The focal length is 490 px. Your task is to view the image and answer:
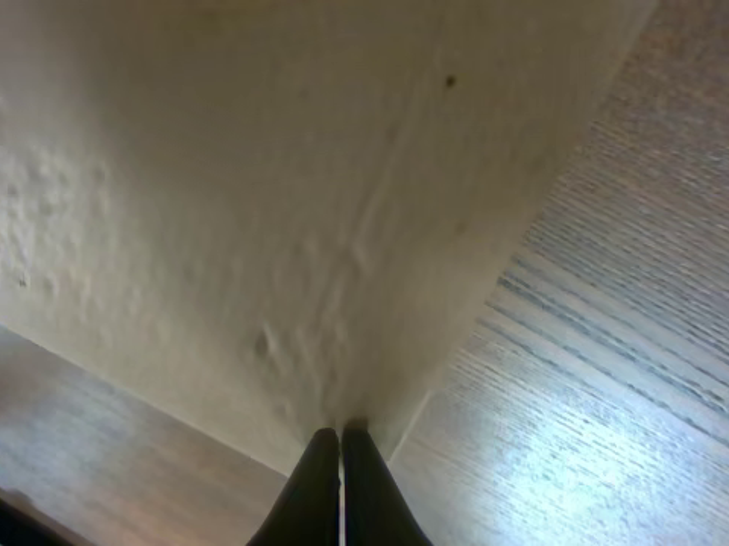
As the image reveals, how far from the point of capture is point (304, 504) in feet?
0.214

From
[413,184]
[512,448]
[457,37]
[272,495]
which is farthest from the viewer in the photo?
[272,495]

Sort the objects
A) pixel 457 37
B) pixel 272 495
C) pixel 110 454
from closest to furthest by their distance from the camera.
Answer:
pixel 457 37
pixel 272 495
pixel 110 454

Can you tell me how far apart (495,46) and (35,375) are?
0.986ft

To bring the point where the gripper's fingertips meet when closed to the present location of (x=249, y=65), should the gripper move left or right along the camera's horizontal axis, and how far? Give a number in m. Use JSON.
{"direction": "left", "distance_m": 0.038}

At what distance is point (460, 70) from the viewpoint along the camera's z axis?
0.165 m

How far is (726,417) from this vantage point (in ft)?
0.626

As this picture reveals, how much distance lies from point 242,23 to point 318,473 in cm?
16.2

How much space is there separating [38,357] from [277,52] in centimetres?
22.8

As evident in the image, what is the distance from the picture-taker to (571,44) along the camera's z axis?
0.156 meters

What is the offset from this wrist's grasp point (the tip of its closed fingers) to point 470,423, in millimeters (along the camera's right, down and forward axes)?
(51, 32, 125)

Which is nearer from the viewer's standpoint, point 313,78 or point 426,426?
point 313,78

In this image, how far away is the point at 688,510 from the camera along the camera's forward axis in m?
0.210

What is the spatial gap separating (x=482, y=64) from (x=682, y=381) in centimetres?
13.9

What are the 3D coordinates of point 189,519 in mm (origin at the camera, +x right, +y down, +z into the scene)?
(-109, 153, 299)

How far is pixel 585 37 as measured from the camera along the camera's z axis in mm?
155

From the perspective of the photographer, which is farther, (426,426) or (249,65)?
(426,426)

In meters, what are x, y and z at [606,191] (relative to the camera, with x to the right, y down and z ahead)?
(0.082, -0.028, 0.171)

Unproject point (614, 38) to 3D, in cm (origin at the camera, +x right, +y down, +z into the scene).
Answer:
(7.7, -7.2, 15.4)

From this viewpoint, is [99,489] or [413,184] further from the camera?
[99,489]

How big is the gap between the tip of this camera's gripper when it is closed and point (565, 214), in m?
0.124

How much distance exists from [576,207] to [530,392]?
0.079 metres

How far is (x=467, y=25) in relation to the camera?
0.520ft

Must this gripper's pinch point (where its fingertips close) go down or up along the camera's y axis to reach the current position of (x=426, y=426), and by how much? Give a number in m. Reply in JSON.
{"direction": "down", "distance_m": 0.036}

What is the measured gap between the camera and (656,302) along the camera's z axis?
0.181 m

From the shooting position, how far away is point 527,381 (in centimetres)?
20.5

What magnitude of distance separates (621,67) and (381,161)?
3.22 inches
